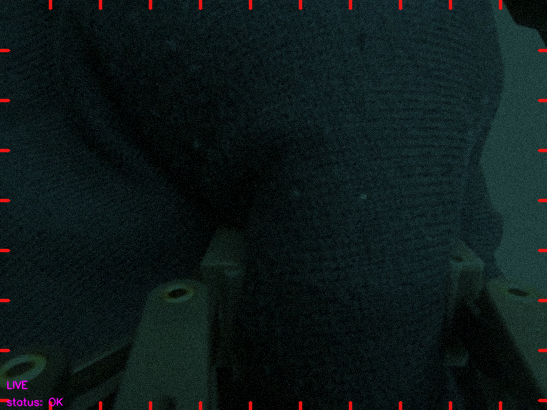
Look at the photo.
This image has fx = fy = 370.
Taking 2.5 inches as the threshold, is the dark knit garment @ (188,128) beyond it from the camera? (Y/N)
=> Y
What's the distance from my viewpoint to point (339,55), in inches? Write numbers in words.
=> three inches
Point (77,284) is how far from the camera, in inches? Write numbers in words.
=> four inches
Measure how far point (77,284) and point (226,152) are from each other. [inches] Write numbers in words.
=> two inches
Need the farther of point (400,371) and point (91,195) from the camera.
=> point (91,195)
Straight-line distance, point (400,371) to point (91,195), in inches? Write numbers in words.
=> three inches
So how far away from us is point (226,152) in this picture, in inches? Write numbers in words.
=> three inches
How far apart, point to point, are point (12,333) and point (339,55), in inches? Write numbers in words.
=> four inches
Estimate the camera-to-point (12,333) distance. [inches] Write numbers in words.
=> three inches
